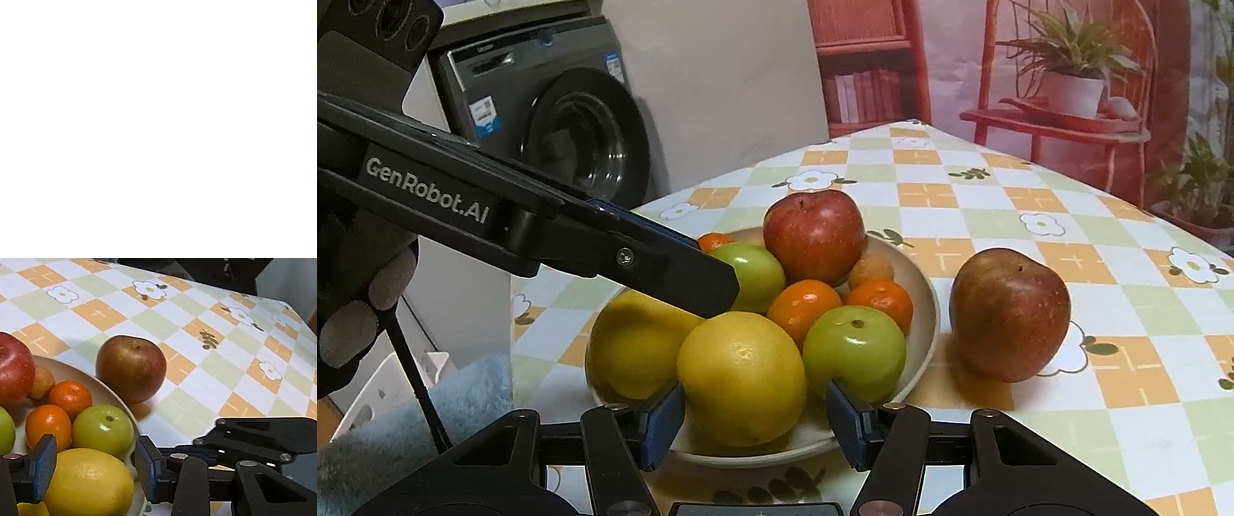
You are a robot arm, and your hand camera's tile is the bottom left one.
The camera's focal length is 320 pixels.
From the lens, the yellow lemon at <89, 487> is about 0.171 m away.
From the lens, the point at <53, 330> is about 0.339 m away.
From the lens, the point at <193, 345> is about 0.428 m away.
